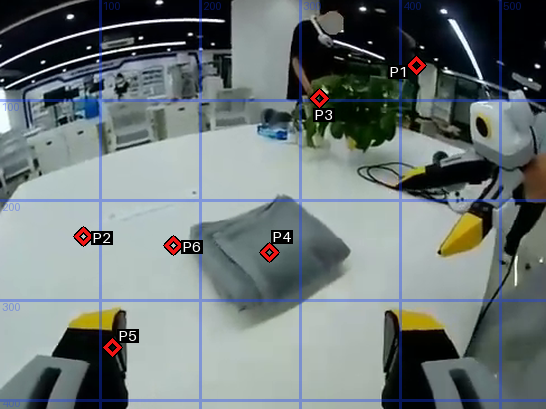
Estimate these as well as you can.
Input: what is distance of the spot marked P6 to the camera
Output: approx. 37.2 centimetres
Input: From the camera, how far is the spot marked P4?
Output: approx. 31.1 centimetres
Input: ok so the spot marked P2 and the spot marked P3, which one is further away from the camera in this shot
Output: the spot marked P3
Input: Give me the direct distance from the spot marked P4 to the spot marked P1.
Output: approx. 207.4 centimetres
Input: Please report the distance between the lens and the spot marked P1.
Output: approx. 146.2 centimetres
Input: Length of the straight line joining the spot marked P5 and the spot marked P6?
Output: approx. 32.6 centimetres
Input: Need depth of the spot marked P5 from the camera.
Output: approx. 6.4 centimetres
